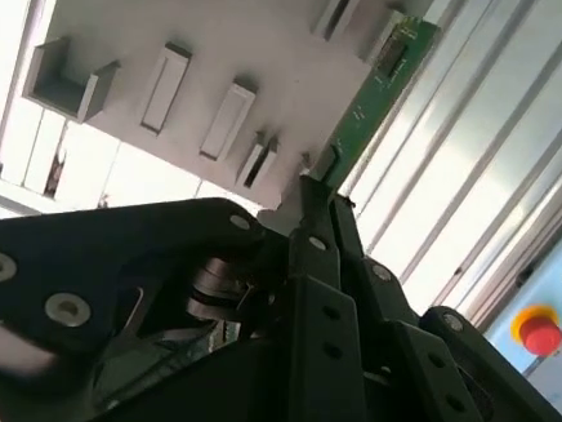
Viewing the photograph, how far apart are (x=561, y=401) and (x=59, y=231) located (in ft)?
1.57

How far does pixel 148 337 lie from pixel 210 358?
0.080 feet

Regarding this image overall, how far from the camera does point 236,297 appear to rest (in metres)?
0.12

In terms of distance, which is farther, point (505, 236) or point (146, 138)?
point (505, 236)

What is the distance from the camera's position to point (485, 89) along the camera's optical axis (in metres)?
0.35

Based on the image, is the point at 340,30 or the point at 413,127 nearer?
the point at 340,30

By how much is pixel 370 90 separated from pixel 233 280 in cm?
8.8

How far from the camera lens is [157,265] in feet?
0.32

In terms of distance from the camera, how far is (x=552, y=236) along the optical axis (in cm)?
39.7

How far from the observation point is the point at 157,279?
9.9 centimetres

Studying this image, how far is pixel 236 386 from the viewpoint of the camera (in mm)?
77

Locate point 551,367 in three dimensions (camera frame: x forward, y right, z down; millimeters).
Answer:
(417, 227, 131)

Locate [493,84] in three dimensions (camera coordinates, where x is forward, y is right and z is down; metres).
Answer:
(0.351, 0.145, -0.086)

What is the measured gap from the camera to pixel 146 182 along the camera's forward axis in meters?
0.38

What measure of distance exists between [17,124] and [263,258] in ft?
1.03

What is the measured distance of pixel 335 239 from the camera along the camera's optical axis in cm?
14.2

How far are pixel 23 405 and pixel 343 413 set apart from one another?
44 mm

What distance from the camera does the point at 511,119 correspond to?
36.0 centimetres

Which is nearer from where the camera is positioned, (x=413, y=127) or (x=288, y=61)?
(x=288, y=61)

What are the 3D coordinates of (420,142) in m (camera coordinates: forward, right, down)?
(0.368, 0.100, -0.049)

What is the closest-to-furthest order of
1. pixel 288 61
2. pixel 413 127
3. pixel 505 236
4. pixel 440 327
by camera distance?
pixel 440 327, pixel 288 61, pixel 413 127, pixel 505 236

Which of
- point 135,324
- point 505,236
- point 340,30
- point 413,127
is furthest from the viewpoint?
point 505,236
